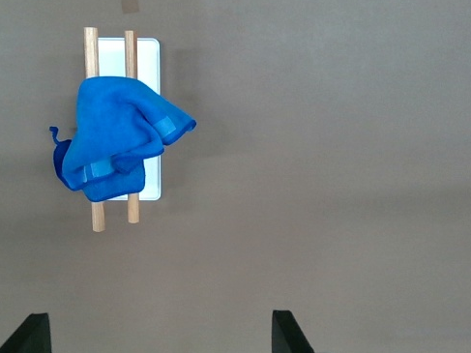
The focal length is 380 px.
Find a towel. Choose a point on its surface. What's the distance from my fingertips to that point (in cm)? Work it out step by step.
Where the fingertips would meet: at (163, 318), depth ≈ 16.4 cm
Towel: at (127, 122), depth ≈ 41.6 cm
Forward = object depth - fingertip depth = 41.6 - 16.4 = 25.2 cm
Right of the fingertips ≈ -5.6 cm
Down from the fingertips ≈ -12.3 cm
Straight-line distance = √(forward² + right² + down²) = √(25.2² + (-5.6)² + (-12.3)²) = 28.6 cm
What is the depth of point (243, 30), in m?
0.542
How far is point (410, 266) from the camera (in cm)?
64.4
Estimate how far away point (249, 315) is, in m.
0.655
